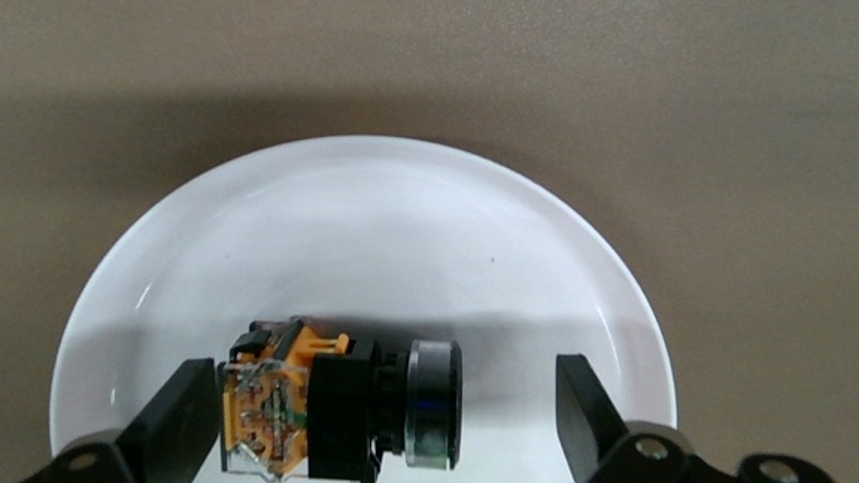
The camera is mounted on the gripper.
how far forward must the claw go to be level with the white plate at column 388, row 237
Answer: 1.7cm or so.
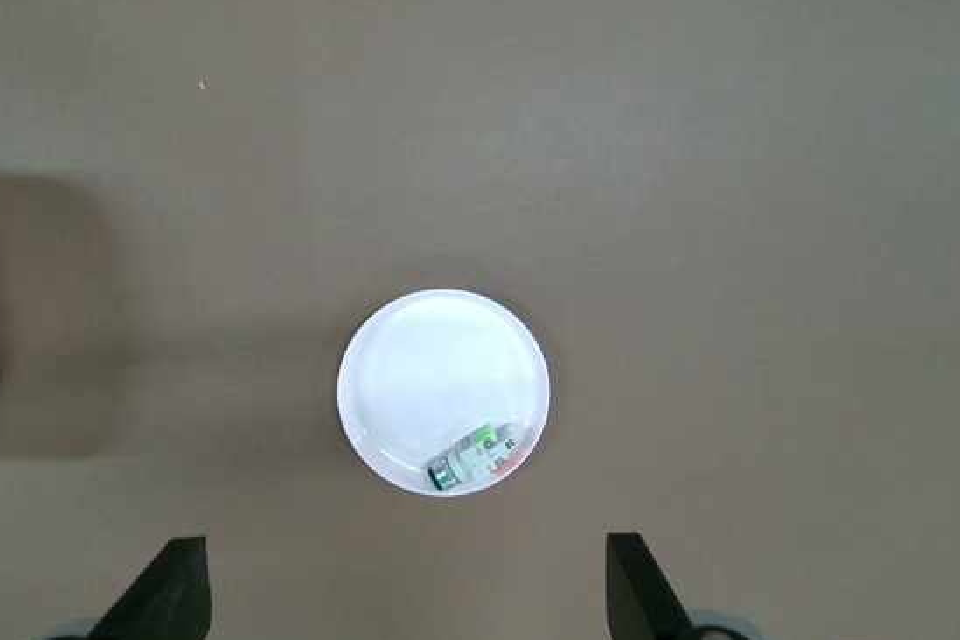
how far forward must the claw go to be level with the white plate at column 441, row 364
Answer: 43.3cm or so.
